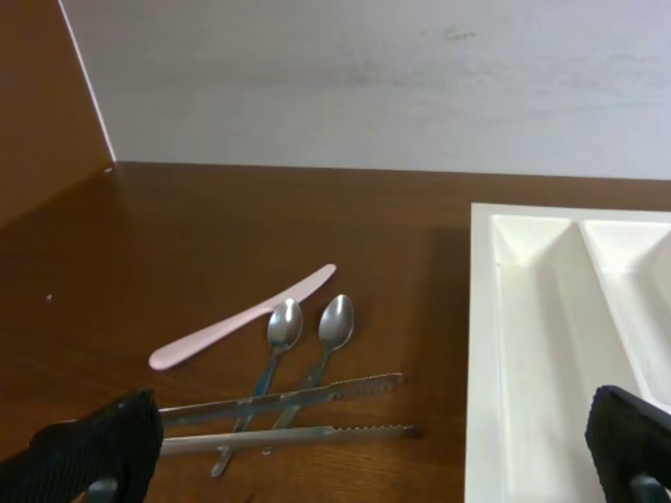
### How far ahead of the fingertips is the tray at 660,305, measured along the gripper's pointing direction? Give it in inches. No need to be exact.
In the pointing direction, the distance still to close between the jaws and the tray at 660,305 is 10 inches.

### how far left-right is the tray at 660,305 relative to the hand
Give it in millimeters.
The TCP must translate sideways to align with the tray at 660,305, by 236 millimeters right.

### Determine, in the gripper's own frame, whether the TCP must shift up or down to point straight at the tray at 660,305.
In the end effector's frame, the vertical direction toward the tray at 660,305 is down.

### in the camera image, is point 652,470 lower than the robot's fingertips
Yes.

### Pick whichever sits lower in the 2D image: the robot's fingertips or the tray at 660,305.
In the 2D image, the robot's fingertips appear lower than the tray at 660,305.

